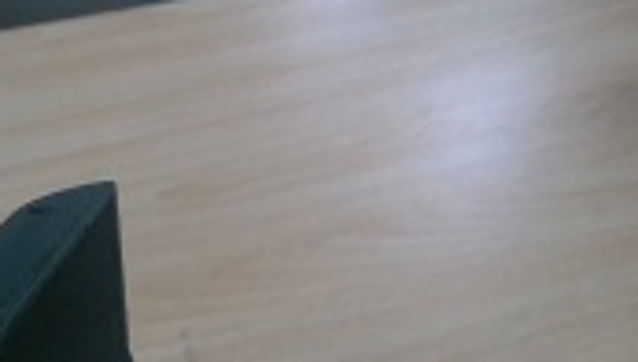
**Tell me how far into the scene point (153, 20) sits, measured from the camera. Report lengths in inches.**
19.0

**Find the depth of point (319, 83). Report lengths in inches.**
16.9

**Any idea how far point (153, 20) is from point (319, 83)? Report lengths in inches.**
4.8

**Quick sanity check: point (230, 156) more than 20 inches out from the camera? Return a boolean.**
False

